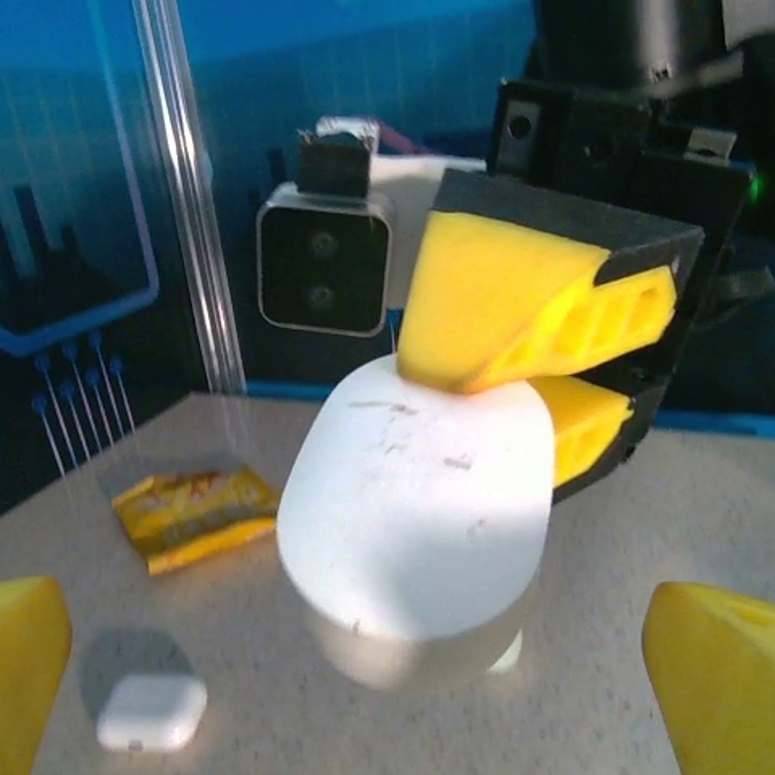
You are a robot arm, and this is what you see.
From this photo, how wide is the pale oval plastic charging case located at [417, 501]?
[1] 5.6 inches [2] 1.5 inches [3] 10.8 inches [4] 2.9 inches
[2]
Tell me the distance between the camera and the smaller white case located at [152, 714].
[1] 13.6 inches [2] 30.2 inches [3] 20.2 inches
[1]
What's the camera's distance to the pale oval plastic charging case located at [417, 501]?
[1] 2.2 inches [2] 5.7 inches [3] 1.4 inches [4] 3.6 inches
[4]
